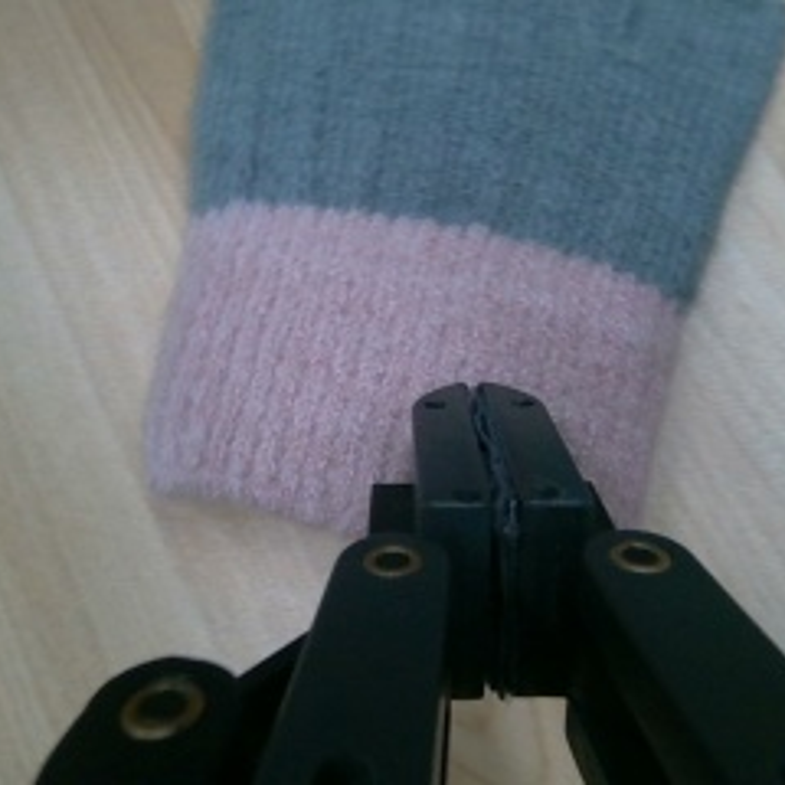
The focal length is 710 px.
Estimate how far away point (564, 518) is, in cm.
7.5
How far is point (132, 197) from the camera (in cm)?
13.8
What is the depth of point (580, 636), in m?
0.07
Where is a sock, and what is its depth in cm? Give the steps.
Pixel: (466, 155)
Opposite edges: (194, 208), (695, 287)
Span in the image = √((695 − 194)² + (287 − 208)²) = 507 px
Real span ≈ 9.1 cm
Depth = focal length × real span ÷ span in the image = 710 × 9.1 ÷ 507 = 12.7 cm
